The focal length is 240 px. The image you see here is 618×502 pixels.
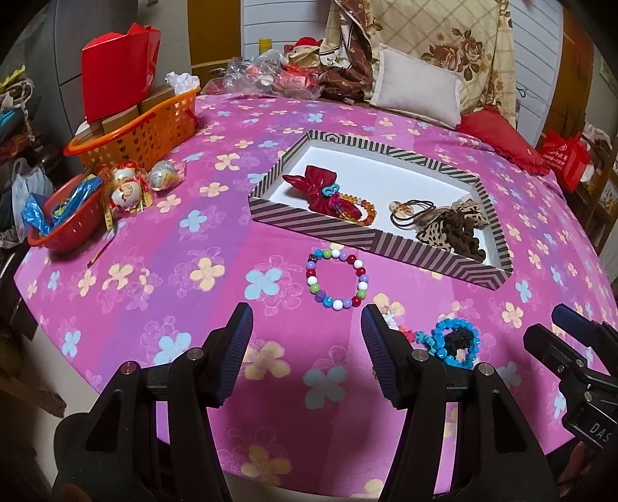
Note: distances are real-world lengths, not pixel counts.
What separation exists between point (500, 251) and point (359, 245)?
0.198 meters

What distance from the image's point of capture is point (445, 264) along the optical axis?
0.230m

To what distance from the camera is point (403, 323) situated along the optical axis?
206 mm

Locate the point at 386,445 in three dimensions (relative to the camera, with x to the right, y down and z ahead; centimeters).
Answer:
(6.4, 15.1, 13.4)

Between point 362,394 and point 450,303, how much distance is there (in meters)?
0.138

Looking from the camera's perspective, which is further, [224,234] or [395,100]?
[395,100]

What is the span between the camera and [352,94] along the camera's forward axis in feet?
2.579

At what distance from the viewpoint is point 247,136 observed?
18.19 inches

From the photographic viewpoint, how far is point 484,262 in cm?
25.6

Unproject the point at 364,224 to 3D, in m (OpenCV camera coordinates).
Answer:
(0.070, -0.035, 0.280)

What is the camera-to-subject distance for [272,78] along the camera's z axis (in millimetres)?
779

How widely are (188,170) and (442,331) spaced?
0.435m

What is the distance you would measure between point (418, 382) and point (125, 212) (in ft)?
1.296

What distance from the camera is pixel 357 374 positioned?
0.577 ft

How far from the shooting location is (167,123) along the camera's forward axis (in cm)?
38.3

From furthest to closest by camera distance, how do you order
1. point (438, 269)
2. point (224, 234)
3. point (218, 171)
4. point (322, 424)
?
1. point (218, 171)
2. point (224, 234)
3. point (438, 269)
4. point (322, 424)

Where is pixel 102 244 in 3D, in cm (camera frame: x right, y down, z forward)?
(-29.6, -1.3, 25.4)

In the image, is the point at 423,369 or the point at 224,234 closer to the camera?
the point at 423,369

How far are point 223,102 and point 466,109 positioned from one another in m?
1.051

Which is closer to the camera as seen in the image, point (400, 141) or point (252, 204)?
point (252, 204)

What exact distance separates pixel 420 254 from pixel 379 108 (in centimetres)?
84.0

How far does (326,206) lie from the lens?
28.3cm

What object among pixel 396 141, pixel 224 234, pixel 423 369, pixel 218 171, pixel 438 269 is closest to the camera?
pixel 423 369
